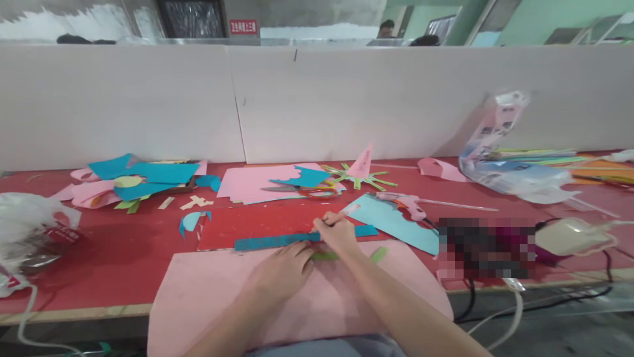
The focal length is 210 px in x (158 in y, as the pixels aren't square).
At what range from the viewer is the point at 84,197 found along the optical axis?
0.422 m

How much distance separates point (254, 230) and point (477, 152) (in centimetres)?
79.4

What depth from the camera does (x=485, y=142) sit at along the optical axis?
0.784 m

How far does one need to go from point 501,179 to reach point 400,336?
66.2cm

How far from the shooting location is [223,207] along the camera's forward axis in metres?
0.479

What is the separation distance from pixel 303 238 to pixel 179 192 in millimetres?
389

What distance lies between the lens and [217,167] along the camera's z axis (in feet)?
2.182

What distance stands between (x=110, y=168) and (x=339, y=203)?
70.2 cm

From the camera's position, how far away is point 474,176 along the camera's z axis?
76.4 centimetres

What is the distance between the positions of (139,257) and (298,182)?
17.67 inches

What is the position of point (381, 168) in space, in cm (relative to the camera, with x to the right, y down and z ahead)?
(21.4, -4.1, 77.7)

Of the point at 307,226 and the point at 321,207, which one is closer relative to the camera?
the point at 307,226

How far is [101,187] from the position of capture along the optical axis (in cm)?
45.6

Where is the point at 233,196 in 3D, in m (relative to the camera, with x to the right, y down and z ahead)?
(-0.225, 0.065, 0.525)

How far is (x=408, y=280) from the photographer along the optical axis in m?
0.360

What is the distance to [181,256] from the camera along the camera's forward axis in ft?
1.066

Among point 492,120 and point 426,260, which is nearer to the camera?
point 426,260

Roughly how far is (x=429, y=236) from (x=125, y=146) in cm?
94.5

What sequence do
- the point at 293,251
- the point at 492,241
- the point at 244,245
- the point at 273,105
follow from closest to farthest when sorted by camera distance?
1. the point at 293,251
2. the point at 244,245
3. the point at 492,241
4. the point at 273,105

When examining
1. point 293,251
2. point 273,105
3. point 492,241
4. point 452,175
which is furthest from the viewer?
point 452,175

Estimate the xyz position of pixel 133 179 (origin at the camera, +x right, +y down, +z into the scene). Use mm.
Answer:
(-530, -2, 513)

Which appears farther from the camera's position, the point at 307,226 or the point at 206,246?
the point at 307,226

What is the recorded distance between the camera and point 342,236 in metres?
0.369
